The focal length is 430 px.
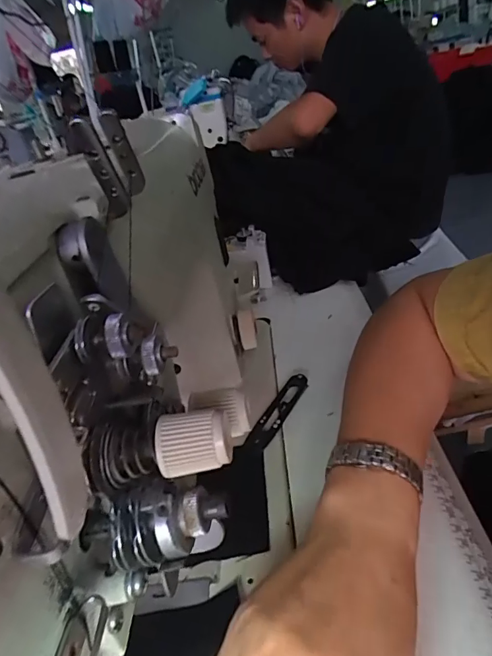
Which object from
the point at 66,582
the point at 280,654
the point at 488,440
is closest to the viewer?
the point at 66,582

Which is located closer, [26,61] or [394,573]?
[394,573]

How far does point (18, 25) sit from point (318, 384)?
1.453 meters

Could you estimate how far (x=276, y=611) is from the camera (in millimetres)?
202

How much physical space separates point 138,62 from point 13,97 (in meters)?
0.664

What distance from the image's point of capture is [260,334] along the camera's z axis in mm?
517

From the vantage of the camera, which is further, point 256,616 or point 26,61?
point 26,61

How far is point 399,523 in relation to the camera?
0.238 m

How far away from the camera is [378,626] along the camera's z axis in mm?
196

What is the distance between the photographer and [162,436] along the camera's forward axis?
0.144m

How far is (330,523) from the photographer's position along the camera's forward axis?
0.784ft

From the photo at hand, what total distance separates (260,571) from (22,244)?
0.819 ft

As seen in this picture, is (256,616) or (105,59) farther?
(105,59)

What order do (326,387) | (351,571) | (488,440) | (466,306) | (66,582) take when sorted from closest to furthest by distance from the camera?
(66,582) → (351,571) → (466,306) → (326,387) → (488,440)

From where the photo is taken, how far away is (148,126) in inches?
16.21

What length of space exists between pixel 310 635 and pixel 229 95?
3.673 ft

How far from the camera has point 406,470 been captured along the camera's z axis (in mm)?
258

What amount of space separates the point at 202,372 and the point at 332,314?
18.5 centimetres

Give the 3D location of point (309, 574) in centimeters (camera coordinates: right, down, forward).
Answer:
(3.1, 11.9, 21.6)

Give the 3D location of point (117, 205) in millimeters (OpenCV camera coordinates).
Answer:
(-52, -50, 176)

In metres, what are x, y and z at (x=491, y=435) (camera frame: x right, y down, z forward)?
(0.399, 0.173, 0.707)

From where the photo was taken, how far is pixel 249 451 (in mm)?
376

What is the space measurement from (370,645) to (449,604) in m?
0.092
